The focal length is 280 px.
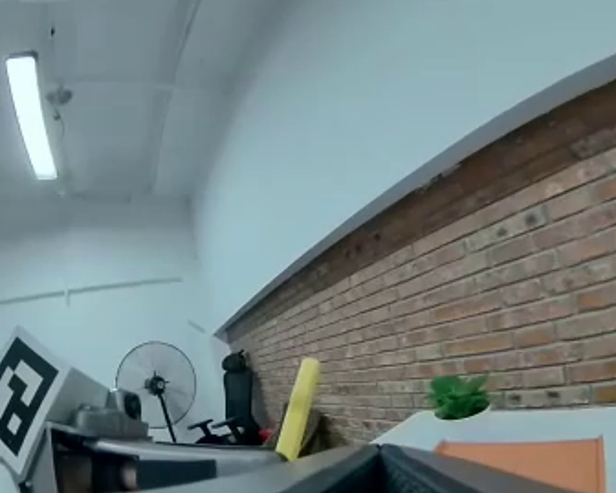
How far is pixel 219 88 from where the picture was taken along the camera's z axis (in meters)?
2.351

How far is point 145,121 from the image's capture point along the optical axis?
8.353ft

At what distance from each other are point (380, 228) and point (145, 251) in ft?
10.101

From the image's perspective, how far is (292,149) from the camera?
1374 mm

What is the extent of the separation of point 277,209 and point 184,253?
2351 millimetres

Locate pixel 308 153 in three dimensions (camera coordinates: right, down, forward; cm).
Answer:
(-0.4, -40.9, 124.2)

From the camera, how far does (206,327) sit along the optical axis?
313.1 centimetres

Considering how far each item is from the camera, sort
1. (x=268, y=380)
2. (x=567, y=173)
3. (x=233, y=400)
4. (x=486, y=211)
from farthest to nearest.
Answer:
1. (x=233, y=400)
2. (x=268, y=380)
3. (x=486, y=211)
4. (x=567, y=173)

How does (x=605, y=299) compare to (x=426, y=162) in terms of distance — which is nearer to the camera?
(x=605, y=299)

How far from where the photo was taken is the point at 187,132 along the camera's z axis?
2.737m

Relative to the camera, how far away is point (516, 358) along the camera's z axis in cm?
57.1

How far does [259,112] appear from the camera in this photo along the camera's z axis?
175.7cm

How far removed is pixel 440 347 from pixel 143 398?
2.759 m

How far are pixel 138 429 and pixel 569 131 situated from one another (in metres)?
0.925

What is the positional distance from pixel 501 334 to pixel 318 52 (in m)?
1.384

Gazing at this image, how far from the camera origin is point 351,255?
3.953 ft

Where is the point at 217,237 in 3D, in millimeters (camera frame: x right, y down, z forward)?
(-816, -95, 2576)

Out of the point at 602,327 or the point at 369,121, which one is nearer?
the point at 602,327

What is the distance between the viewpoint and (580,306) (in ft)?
1.466

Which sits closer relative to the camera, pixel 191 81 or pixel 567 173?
pixel 567 173

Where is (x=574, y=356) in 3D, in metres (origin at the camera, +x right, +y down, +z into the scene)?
(0.641, 0.243, 0.437)

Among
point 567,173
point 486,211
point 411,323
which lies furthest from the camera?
point 411,323

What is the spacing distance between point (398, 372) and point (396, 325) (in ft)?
0.635
